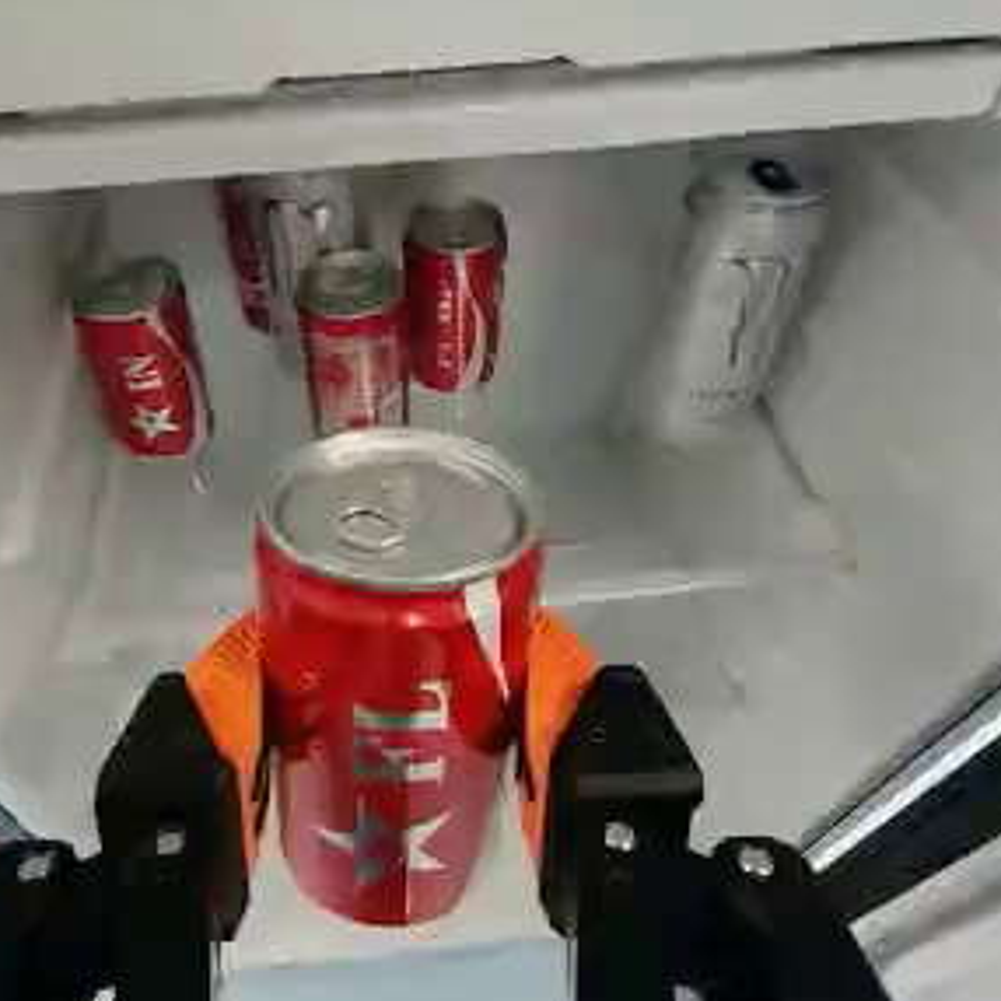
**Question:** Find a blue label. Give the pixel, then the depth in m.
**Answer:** Not in frame.

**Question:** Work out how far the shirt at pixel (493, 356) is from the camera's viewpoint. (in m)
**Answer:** Not in this picture.

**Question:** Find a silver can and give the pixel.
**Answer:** (736, 295)

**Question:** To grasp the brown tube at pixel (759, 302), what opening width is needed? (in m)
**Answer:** Not in the image.

